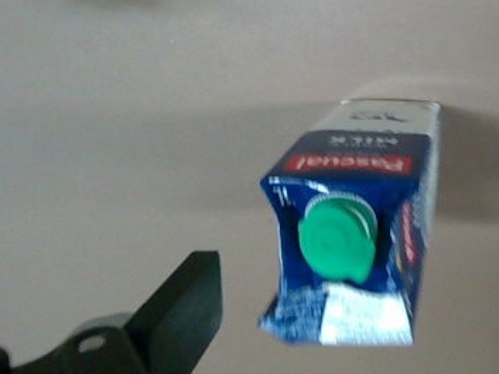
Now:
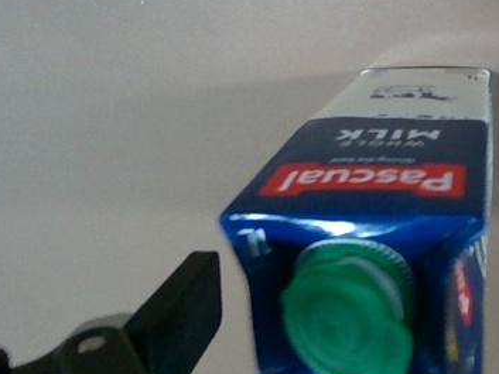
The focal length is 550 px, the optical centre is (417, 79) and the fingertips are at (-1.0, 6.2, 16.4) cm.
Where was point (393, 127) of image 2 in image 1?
[366, 136]
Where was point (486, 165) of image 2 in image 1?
[427, 163]
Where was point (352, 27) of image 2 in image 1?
[336, 67]
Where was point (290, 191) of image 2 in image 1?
[303, 169]
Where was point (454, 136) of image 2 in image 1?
[407, 143]
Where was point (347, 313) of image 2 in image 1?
[338, 235]
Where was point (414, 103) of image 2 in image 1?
[381, 123]
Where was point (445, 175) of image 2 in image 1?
[399, 163]
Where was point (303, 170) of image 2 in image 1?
[310, 157]
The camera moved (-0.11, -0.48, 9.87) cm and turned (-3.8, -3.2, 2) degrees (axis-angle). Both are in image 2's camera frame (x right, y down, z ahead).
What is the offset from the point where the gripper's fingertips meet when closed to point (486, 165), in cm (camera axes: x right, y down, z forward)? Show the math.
Match in image 1: (427, 163)
Lens distortion: small
Without the rotation = (427, 163) rotated by (3.8, 3.2, -2) degrees = (460, 125)
Disparity in y = 125 - 165 = -40 px
Pixels from centre = 125 - 79 = 46 px
Depth = (focal length × move down - pixels from centre × move ahead) / disparity = (550 × (-0.48) - 46 × 9.87) / (-40) = (-264 - 454.02) / (-40) = -718.02 / (-40) = 18.0 cm
Right of the camera = (x - centre x) × depth / focal length = (486 - 417) × 18.0 / 550 = 2.3 cm
Down from the camera = (y - centre y) × depth / focal length = (165 - 79) × 18.0 / 550 = 2.8 cm
Offset = (right, down, depth) - fingertips = (2.3, 2.8, 18.0) - (-1.0, 6.2, 16.4) = (3.3, -3.4, 1.6) cm
Between the fingers? no
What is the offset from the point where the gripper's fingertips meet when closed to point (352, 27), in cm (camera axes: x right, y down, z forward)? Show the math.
Match in image 1: (336, 67)
Lens distortion: small
Without the rotation = (336, 67) rotated by (3.8, 3.2, -2) degrees = (366, 33)
Disparity in x = 366 - 352 = 14 px
Pixels from centre = 366 - 417 = -51 px
Depth = (focal length × move right - pixels from centre × move ahead) / disparity = (550 × (-0.11) - (-51) × 9.87) / 14 = (-60.5 - (-503.37)) / 14 = 442.87 / 14 = 31.6 cm
Right of the camera = (x - centre x) × depth / focal length = (352 - 417) × 31.6 / 550 = -3.7 cm
Down from the camera = (y - centre y) × depth / focal length = (27 - 79) × 31.6 / 550 = -3.0 cm
Offset = (right, down, depth) - fingertips = (-3.7, -3.0, 31.6) - (-1.0, 6.2, 16.4) = (-2.7, -9.2, 15.2) cm
Between the fingers? no
